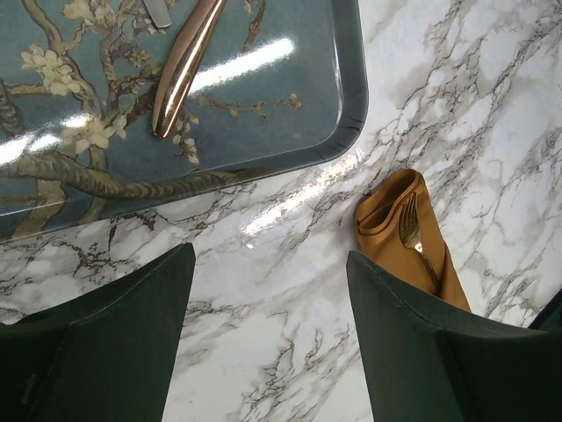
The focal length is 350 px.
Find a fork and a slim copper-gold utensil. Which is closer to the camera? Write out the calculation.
Fork: pixel (408, 224), depth ≈ 29.5 cm
Slim copper-gold utensil: pixel (191, 40), depth ≈ 19.9 cm
Comparison: 19.9 < 29.5
Closer: slim copper-gold utensil
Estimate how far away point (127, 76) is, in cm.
19.1
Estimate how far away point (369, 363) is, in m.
0.114
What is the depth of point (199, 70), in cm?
20.9
